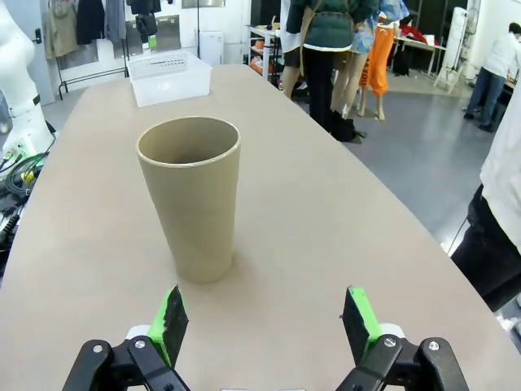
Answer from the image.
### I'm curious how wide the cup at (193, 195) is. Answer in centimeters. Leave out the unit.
7.4

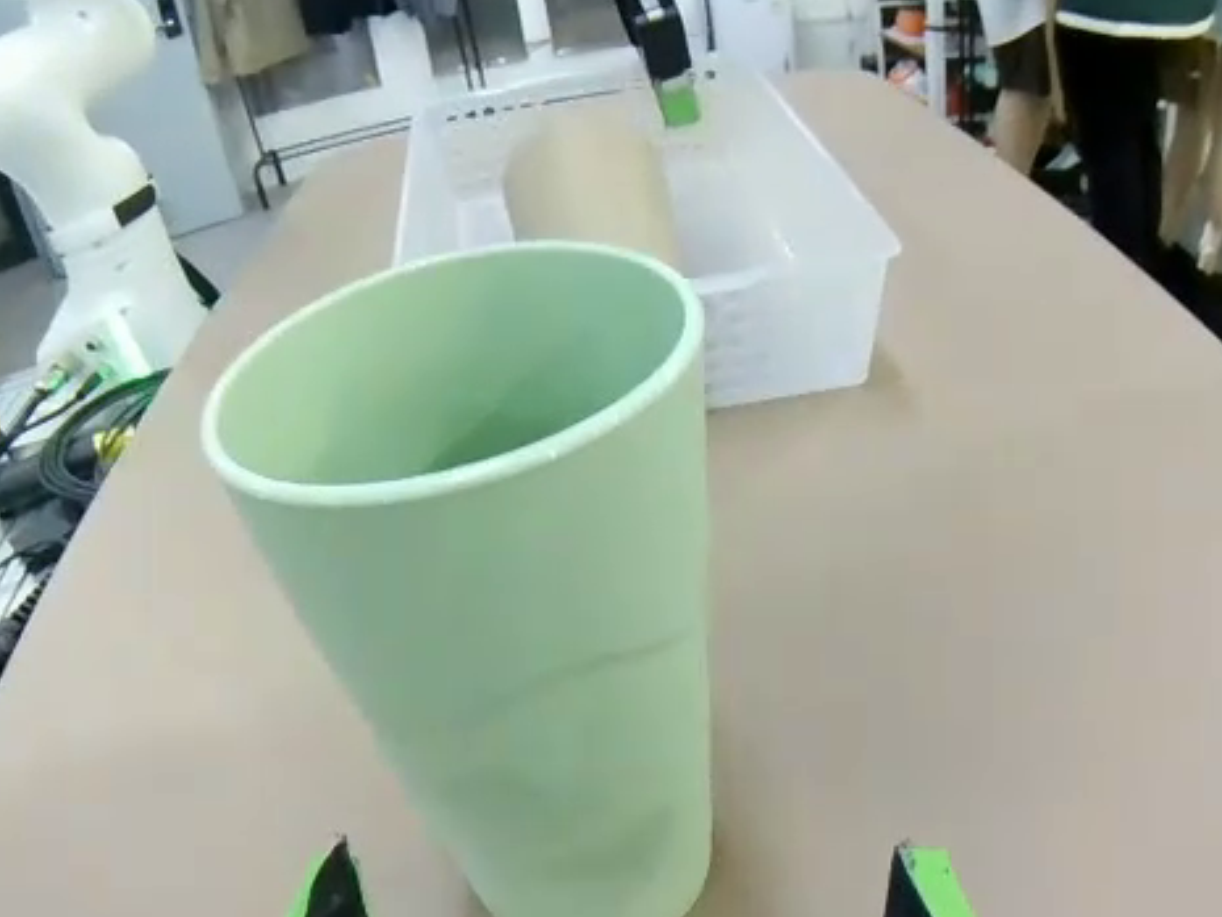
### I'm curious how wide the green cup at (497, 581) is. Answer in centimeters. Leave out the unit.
7.0

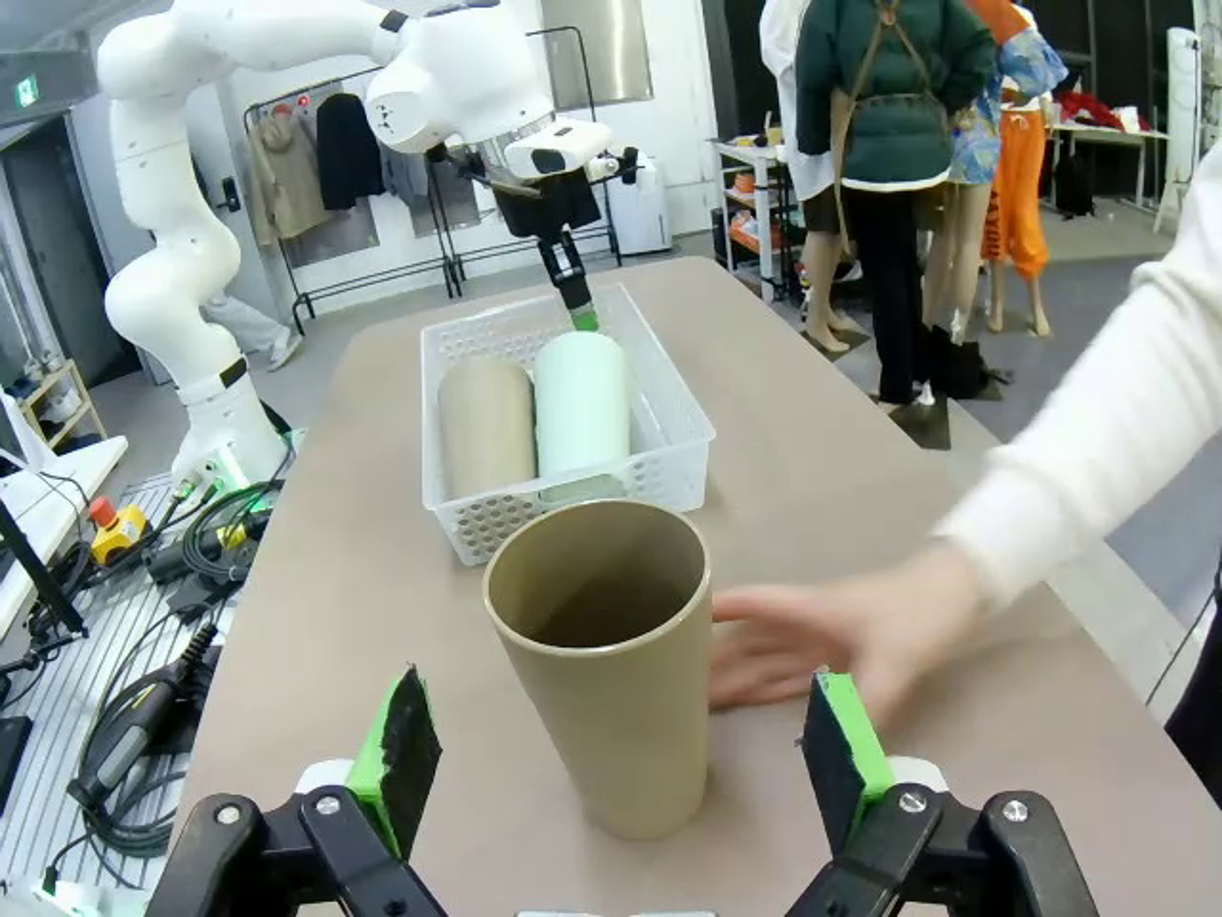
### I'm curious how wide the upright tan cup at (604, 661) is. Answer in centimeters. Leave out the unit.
7.3

